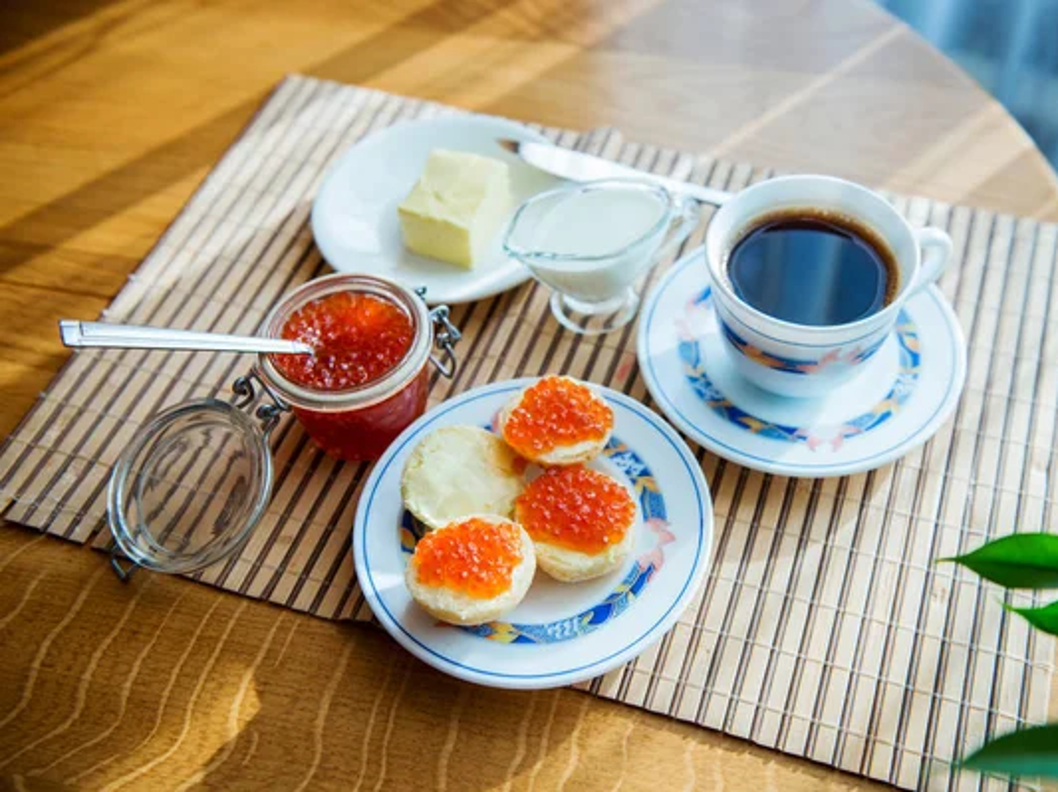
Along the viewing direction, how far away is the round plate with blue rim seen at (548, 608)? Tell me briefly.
Looks like 0.660 meters.
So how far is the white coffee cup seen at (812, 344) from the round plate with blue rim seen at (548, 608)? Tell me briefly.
Roughly 0.167 meters.
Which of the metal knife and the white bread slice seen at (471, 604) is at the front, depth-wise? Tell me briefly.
The white bread slice is closest.
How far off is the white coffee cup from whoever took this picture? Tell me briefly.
0.678 meters.
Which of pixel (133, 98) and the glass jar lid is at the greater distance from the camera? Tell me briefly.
Pixel (133, 98) is farther.
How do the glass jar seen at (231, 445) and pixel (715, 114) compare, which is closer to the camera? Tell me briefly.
The glass jar seen at (231, 445).
